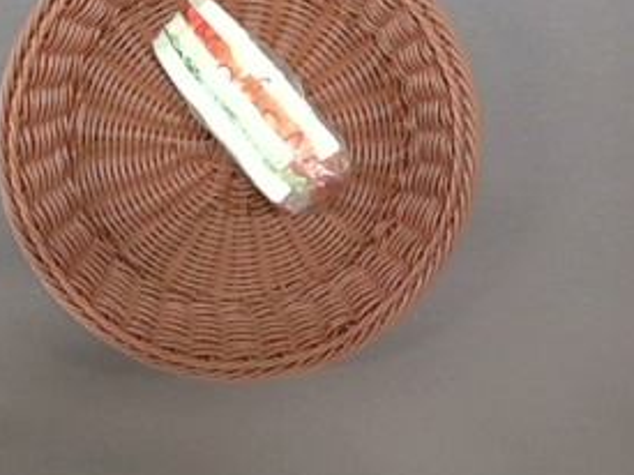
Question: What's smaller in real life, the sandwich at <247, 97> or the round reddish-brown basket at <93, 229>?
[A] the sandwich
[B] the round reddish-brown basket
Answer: A

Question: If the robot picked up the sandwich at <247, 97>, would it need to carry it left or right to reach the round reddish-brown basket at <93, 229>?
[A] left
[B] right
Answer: A

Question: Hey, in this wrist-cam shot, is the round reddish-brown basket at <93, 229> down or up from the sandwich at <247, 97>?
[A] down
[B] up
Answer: A

